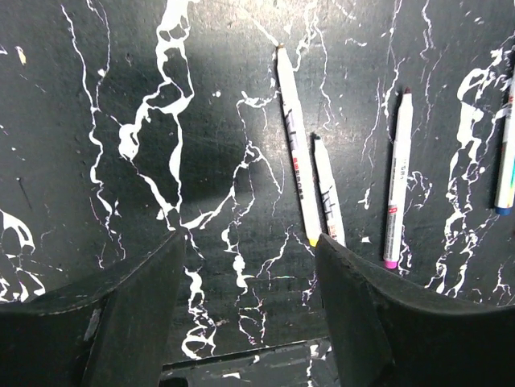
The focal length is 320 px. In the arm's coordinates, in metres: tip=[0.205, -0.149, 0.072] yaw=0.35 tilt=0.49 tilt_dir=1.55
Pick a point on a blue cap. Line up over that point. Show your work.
Blue cap: at (501, 213)
Going straight down, the gripper lands at: (232, 188)
Error right in the picture ≈ 0.204 m
Error up in the picture ≈ -0.032 m
Picture right, in the arm's axes = (cos(yaw), sin(yaw)) = (cos(0.35), sin(0.35)) = (0.939, 0.343)
Picture up, in the arm's axes = (-sin(yaw), cos(yaw)) = (-0.343, 0.939)
Move = error right × picture right + error up × picture up = 0.204 × (0.939, 0.343) + (-0.032) × (-0.343, 0.939) = (0.203, 0.040) m
Goal = tip + move = (0.205, -0.149) + (0.203, 0.040) = (0.408, -0.109) m
Distance to move = √(0.203² + 0.040²) = 0.207 m
Lined up before the move (within 0.02 m)? 0.207 ≥ 0.02, so no
